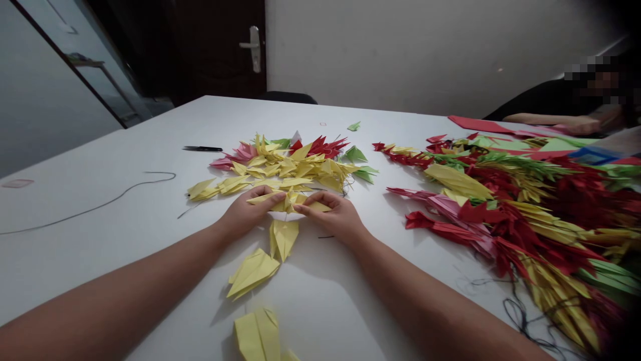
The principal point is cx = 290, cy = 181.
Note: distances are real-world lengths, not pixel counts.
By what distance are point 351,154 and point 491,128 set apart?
2.973ft

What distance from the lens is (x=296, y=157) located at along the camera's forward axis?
38.5 centimetres

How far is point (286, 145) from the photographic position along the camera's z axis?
1.452ft

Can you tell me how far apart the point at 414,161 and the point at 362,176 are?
0.171 m

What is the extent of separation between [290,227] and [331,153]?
28.0cm

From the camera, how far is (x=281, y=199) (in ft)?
0.788

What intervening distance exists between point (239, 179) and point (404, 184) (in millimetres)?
375

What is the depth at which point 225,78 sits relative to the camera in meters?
1.226

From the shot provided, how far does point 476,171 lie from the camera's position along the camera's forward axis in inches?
14.19

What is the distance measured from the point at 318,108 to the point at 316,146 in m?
0.518

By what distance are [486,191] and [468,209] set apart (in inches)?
3.36

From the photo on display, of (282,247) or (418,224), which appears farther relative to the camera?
(418,224)

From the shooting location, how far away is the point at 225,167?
35.7cm

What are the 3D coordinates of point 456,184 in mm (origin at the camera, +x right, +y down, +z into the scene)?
(346, 8, 330)

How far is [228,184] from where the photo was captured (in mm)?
316

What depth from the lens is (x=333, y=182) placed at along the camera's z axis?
34.6 cm

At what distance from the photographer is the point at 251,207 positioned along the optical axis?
0.219 meters

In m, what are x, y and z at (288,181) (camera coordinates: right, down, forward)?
(-0.004, -0.001, 0.335)

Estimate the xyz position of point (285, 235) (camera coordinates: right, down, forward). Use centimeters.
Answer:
(-0.8, 10.5, 23.0)
